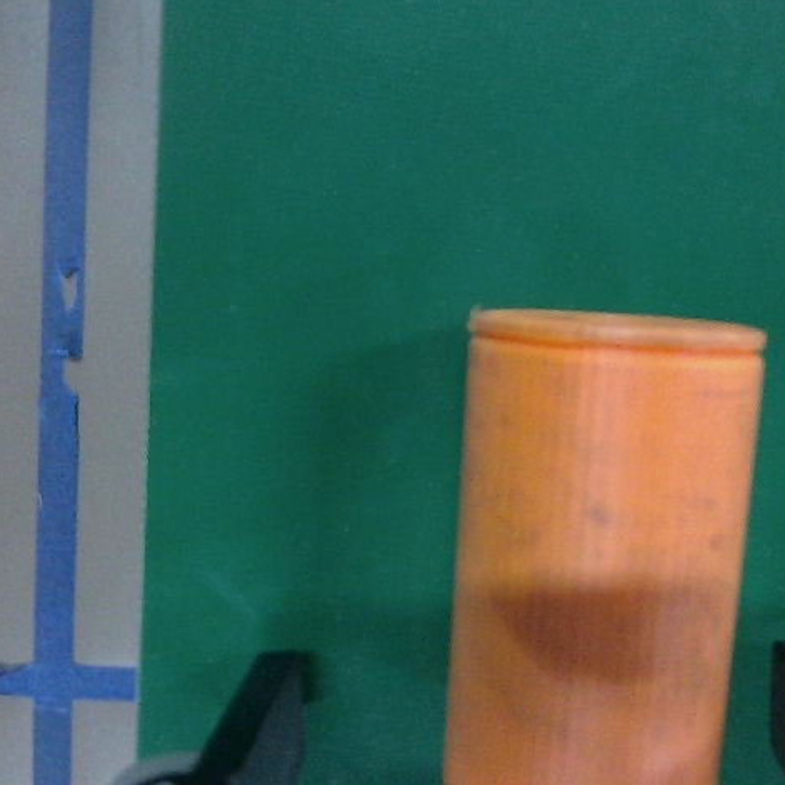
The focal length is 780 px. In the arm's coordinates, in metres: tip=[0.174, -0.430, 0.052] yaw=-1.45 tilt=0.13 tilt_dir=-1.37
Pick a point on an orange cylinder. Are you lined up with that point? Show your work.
Orange cylinder: pixel (609, 435)
Where the gripper would land: (530, 664)
Offset right in the picture ≈ 0.006 m
Offset up in the picture ≈ 0.053 m
Picture right, in the arm's axes = (cos(yaw), sin(yaw)) = (cos(-1.45), sin(-1.45)) = (0.121, -0.993)
Picture up, in the arm's axes = (-sin(yaw), cos(yaw)) = (0.993, 0.121)
Move = offset right × picture right + offset up × picture up = 0.006 × (0.121, -0.993) + 0.053 × (0.993, 0.121) = (0.053, 0.000) m
New position = tip + move = (0.174, -0.430) + (0.053, 0.000) = (0.227, -0.430) m
Length of the move = √(0.053² + 0.000²) = 0.053 m
Lined up (within 0.02 m)? 0.053 ≥ 0.02, so no
